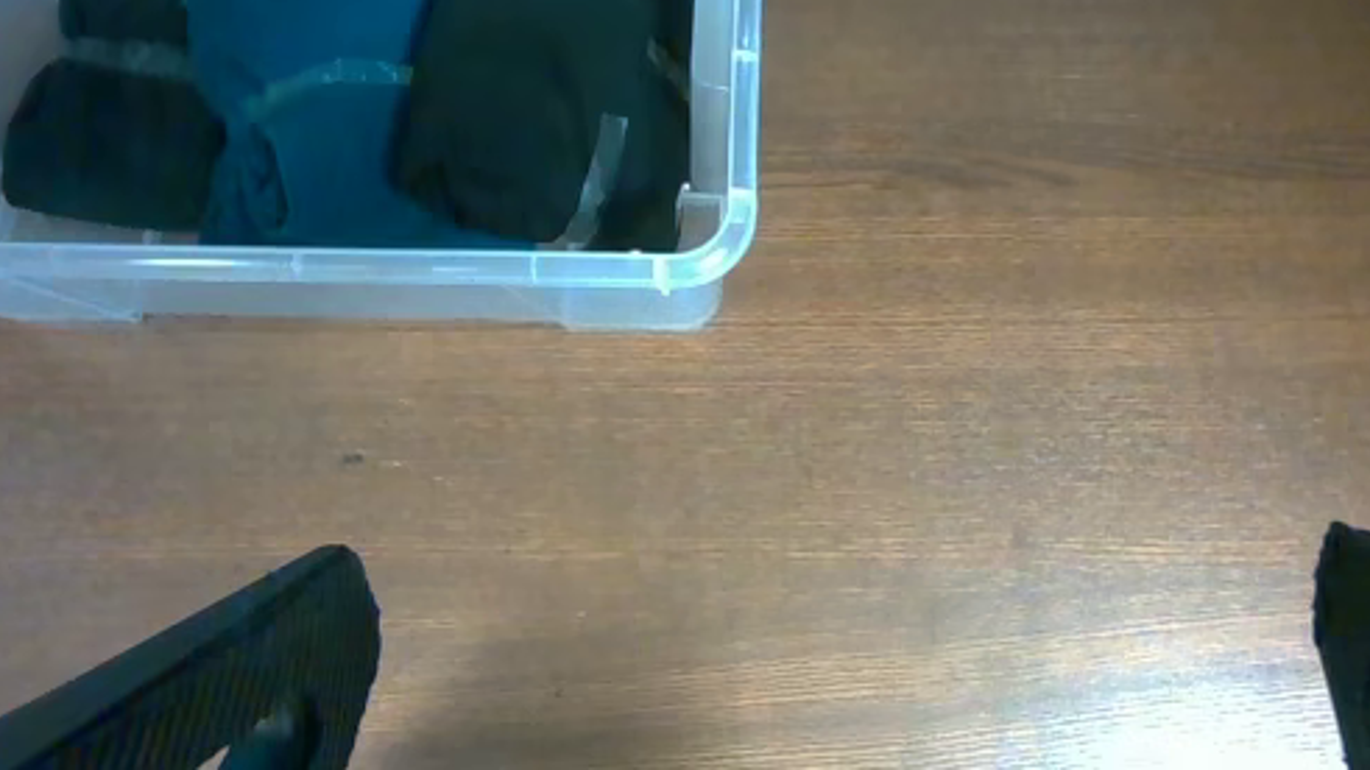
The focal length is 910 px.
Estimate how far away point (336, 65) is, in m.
0.387
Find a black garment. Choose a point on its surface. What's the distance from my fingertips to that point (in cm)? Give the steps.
Where the fingertips would meet: at (802, 597), depth ~ 9.5 cm
Black garment: at (537, 40), depth ~ 36.8 cm
Ahead = object depth - fingertip depth = 36.8 - 9.5 = 27.3 cm
Right of the fingertips ~ -10.8 cm
Down from the fingertips ~ -12.6 cm
Total distance = sqrt(ahead**2 + right**2 + down**2) = sqrt(27.3**2 + (-10.8)**2 + (-12.6)**2) = 31.9 cm
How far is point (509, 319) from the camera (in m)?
0.437
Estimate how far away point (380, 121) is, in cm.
37.5
